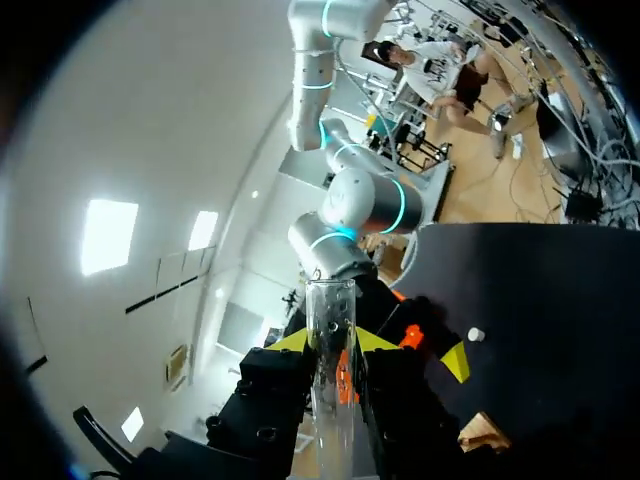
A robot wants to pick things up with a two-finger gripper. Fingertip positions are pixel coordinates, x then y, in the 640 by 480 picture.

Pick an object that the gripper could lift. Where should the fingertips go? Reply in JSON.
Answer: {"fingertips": [[474, 347], [483, 324]]}

